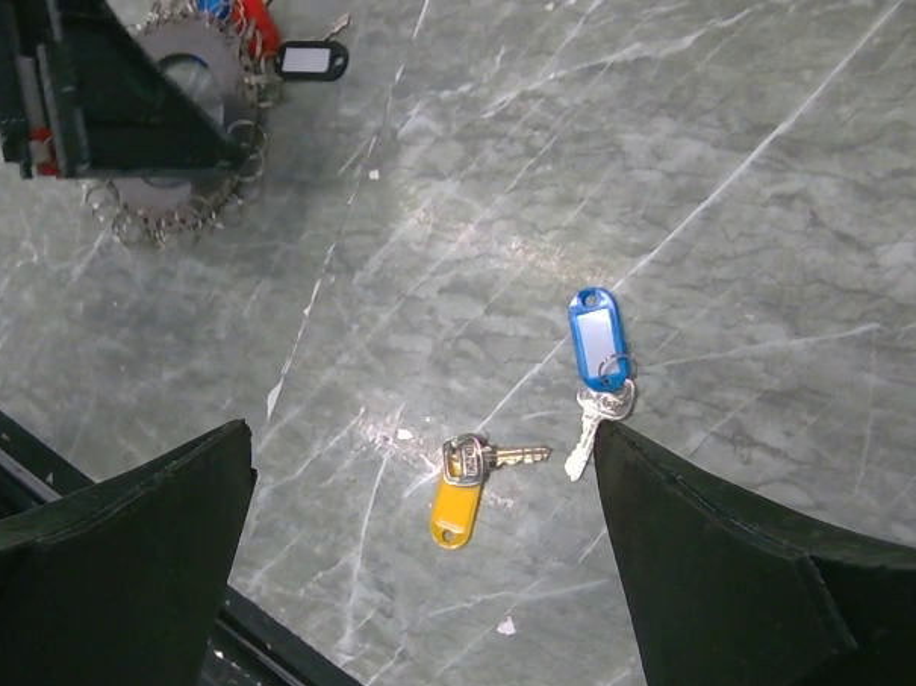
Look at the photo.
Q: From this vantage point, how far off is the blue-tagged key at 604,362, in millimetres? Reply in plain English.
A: I'd estimate 269 millimeters.
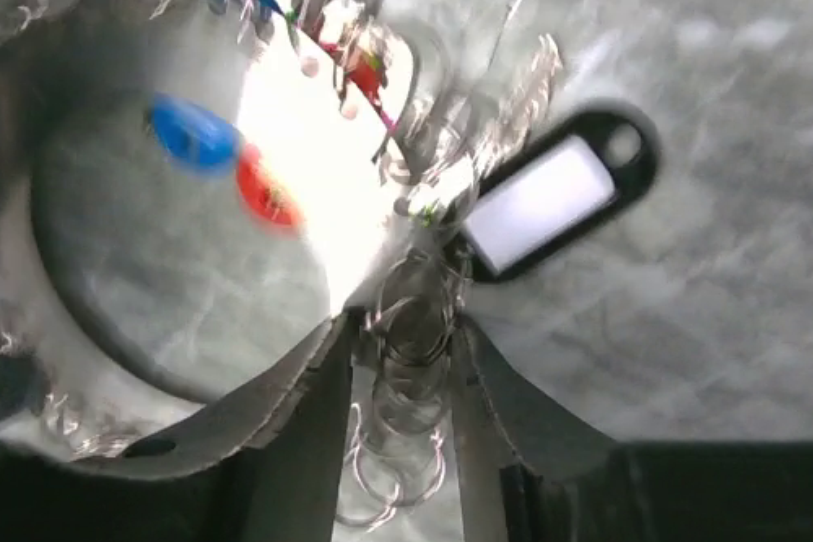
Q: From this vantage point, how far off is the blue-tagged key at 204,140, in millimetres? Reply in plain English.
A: I'd estimate 154 millimeters.
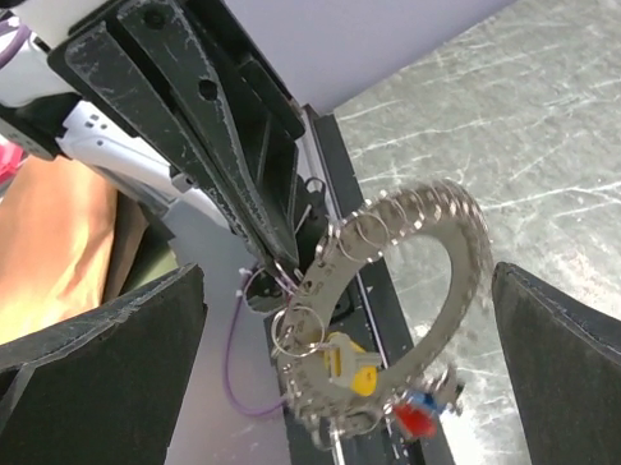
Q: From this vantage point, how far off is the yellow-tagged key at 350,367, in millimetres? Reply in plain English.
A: I'd estimate 253 millimeters.
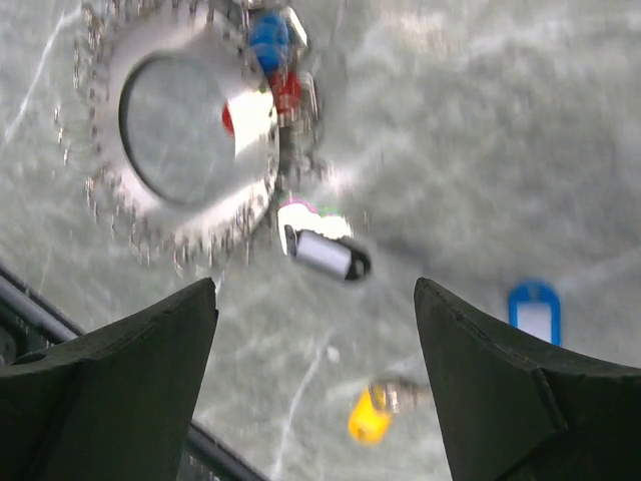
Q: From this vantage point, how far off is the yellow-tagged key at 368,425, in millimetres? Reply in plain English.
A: I'd estimate 240 millimeters.
